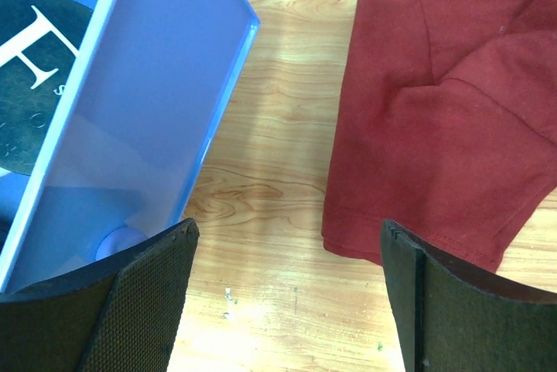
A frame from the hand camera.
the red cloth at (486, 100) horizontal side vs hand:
right
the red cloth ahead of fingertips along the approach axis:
7.4 cm
